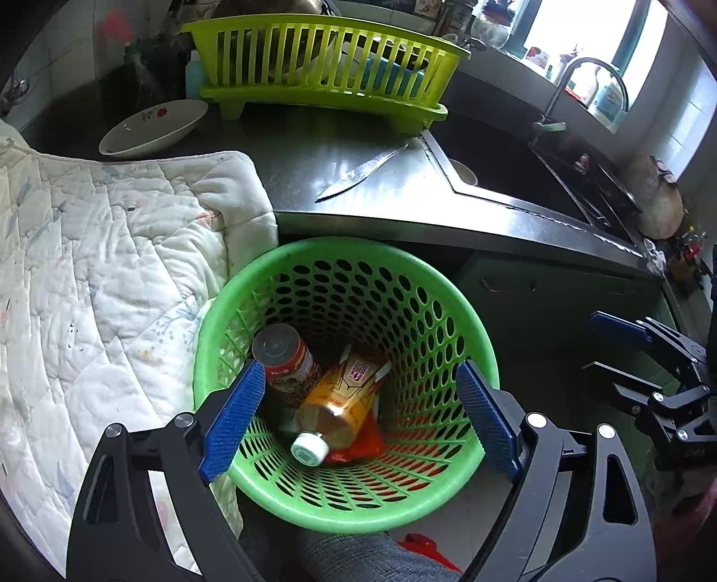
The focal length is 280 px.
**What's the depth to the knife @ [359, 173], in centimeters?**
About 30.6 centimeters.

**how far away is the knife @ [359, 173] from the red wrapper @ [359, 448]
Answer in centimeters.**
I get 34.2 centimeters.

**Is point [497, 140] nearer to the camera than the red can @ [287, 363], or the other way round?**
the red can @ [287, 363]

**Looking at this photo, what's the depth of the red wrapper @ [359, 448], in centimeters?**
31.5 centimeters.

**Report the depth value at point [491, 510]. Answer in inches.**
16.5 inches from the camera.

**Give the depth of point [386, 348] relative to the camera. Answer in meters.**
Roughly 0.393 meters.

